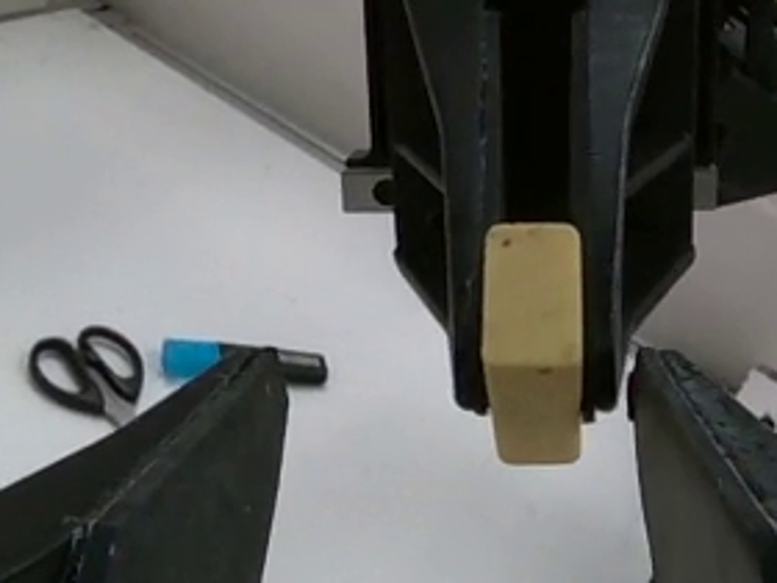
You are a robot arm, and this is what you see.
The black-handled scissors lies at roughly 0.632 m from the camera.
The distance between the lens and the tan eraser is 0.140 m.
The real width of the tan eraser is roughly 0.013 m.
The width across the black-handled scissors works out to 0.066 m.
